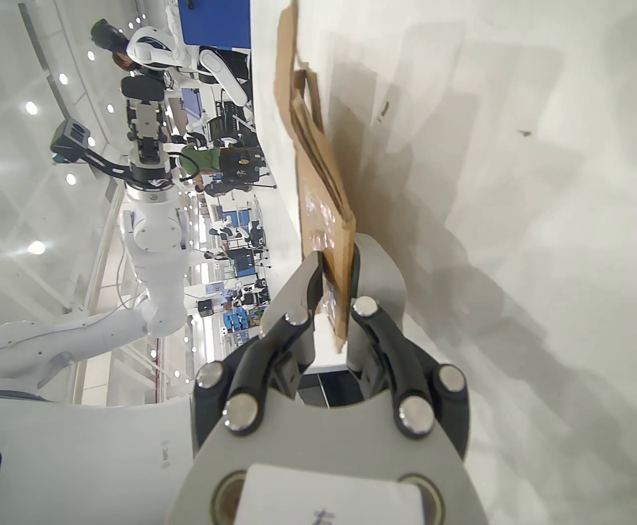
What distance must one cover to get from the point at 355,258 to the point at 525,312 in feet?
0.218

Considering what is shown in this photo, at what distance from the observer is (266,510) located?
0.138 feet

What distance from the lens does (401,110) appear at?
12.6 centimetres

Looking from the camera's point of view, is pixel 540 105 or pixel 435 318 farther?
pixel 435 318

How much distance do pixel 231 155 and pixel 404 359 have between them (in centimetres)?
407.8

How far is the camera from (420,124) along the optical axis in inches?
4.57

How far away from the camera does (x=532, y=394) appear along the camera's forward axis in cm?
8.7

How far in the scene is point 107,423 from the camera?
353 millimetres

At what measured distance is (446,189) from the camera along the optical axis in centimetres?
10.9

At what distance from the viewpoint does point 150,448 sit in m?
0.346

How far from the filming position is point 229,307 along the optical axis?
216.38 inches

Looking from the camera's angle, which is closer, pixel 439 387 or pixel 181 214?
pixel 439 387

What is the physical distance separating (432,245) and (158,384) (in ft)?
22.613

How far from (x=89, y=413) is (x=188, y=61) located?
2235 millimetres

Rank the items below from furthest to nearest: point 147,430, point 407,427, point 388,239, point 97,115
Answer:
point 97,115, point 147,430, point 388,239, point 407,427

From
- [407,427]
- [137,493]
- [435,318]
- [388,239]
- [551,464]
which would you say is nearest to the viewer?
[407,427]

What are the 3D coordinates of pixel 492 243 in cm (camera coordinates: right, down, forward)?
(6.6, -0.3, 9.4)

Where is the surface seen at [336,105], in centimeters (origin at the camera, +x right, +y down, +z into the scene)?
(0.9, -11.6, 18.7)

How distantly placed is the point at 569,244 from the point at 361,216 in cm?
12.2

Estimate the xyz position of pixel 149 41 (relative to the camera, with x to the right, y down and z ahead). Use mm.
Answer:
(-1246, -1482, 1521)

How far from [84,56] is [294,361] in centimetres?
751.1

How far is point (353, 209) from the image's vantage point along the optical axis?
0.623 ft

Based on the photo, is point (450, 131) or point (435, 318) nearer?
point (450, 131)
